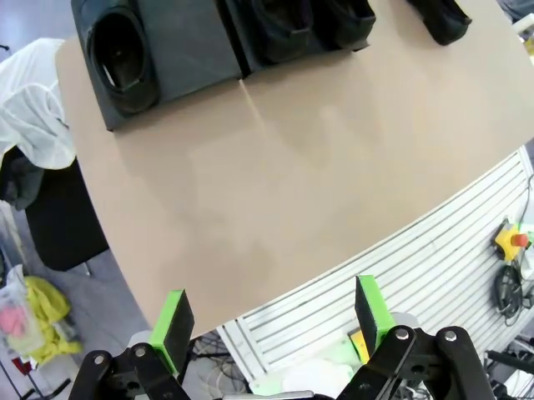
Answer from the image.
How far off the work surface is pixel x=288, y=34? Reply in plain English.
Measured up from the work surface, pixel x=288, y=34 is at 15.2 cm.
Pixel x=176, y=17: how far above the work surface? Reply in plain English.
Relative to the work surface, the height of pixel x=176, y=17 is 9.0 cm.
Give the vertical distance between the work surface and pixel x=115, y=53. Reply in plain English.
Measured up from the work surface, pixel x=115, y=53 is at 10.6 cm.
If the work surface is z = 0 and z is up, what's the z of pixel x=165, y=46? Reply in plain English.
Pixel x=165, y=46 is 8.0 cm above the work surface.
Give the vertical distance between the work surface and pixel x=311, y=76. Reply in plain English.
Pixel x=311, y=76 is 0.0 cm above the work surface.
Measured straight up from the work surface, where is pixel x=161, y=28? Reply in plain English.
Relative to the work surface, the height of pixel x=161, y=28 is 8.8 cm.
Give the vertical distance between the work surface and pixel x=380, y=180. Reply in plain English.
Measured up from the work surface, pixel x=380, y=180 is at 0.0 cm.
